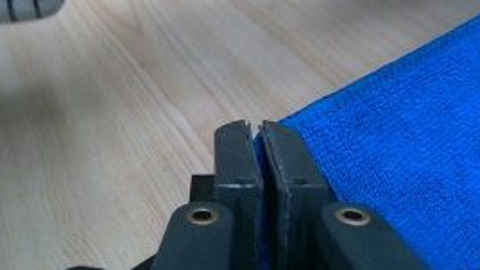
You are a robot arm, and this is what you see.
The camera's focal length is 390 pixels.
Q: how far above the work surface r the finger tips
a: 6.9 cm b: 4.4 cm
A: b
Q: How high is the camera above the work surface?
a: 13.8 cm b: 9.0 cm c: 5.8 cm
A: a
